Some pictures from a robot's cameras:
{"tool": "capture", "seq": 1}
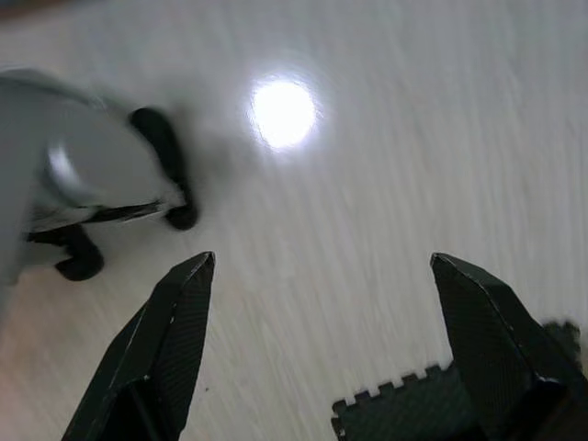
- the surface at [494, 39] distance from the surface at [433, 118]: 15 centimetres
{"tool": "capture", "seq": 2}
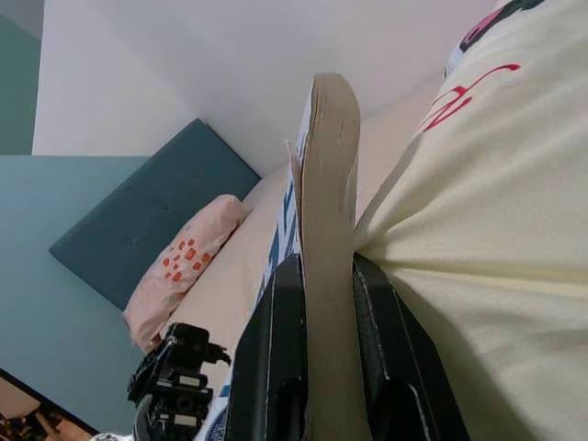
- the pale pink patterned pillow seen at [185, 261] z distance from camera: 117 centimetres
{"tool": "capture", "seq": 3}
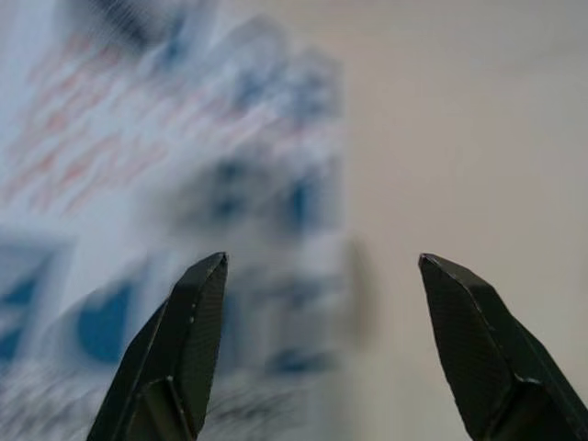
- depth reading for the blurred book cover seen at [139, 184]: 13 centimetres
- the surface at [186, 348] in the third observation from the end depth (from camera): 8 centimetres
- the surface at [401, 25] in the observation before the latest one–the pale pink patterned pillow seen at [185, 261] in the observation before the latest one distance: 88 centimetres
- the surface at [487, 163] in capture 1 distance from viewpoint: 61 centimetres
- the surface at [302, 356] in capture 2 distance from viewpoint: 7 centimetres
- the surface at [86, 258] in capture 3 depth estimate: 12 centimetres
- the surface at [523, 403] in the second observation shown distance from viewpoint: 7 centimetres
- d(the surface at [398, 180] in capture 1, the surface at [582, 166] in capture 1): 32 centimetres
